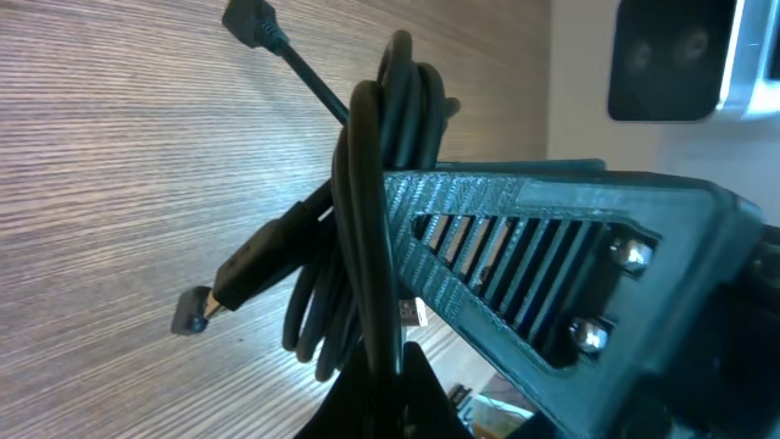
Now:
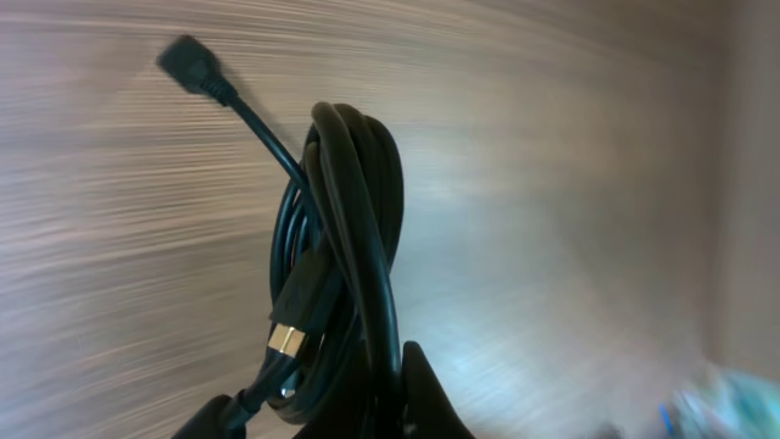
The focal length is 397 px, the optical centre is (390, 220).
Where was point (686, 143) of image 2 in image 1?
[503, 120]
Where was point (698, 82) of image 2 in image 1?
[509, 66]
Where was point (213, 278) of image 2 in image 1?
out of view
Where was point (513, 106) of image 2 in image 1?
[332, 85]
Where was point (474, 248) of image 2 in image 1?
hidden
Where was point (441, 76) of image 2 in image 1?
[245, 51]
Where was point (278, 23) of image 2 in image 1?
out of view
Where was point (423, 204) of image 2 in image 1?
[236, 190]
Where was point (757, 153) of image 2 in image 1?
[557, 128]
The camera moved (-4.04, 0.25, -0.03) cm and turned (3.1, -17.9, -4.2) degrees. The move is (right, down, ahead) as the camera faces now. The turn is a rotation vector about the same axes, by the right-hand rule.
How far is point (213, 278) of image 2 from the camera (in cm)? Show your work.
Match in image 1: out of view, so can't triangulate
Depth by eye ≈ 21.4 cm
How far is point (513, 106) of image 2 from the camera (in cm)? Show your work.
Match in image 1: (332, 85)
Lens distortion: small
Without the rotation = (332, 85) rotated by (-3.1, 17.9, 4.2) degrees = (466, 109)
Shift in x = 466 - 513 = -47 px
Pixels from centre = 466 - 390 = 76 px
Depth = (focal length × move right - pixels from centre × move ahead) / shift = (397 × (-4.04) - 76 × (-0.03)) / (-47) = (-1603.88 - (-2.28)) / (-47) = -1601.6 / (-47) = 34.1 cm
